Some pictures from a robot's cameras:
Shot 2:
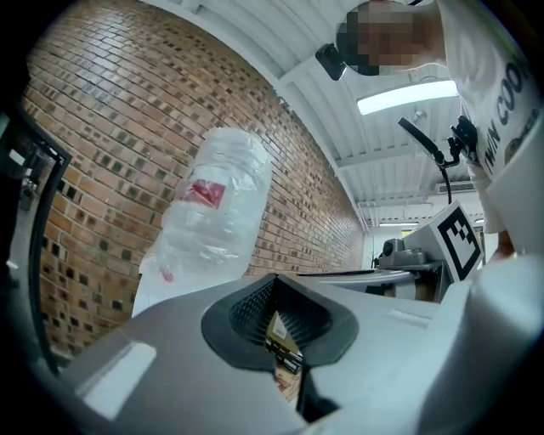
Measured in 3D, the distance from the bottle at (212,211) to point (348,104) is 2020 millimeters.
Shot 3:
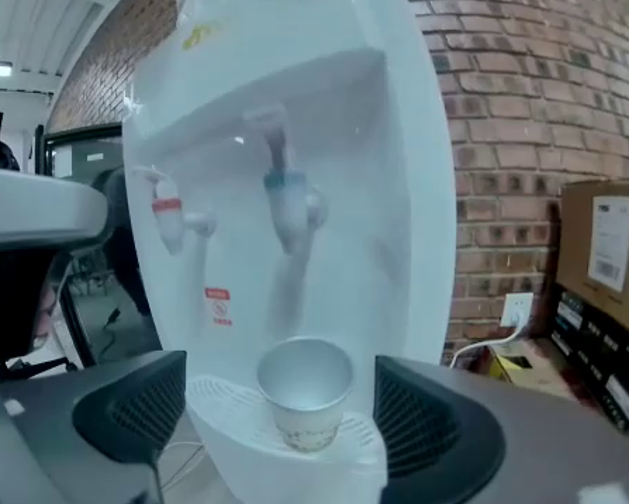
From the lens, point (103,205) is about 63 millimeters away.
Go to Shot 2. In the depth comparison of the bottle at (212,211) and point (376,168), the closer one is the bottle at (212,211).
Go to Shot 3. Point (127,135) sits 167 millimeters from the camera.
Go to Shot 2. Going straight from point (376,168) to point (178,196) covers 2966 millimeters.
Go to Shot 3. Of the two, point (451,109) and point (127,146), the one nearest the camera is point (127,146).
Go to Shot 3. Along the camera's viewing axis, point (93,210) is 58 millimeters out.
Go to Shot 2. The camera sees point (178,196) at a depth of 245 millimeters.
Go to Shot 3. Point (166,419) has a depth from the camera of 53 millimeters.
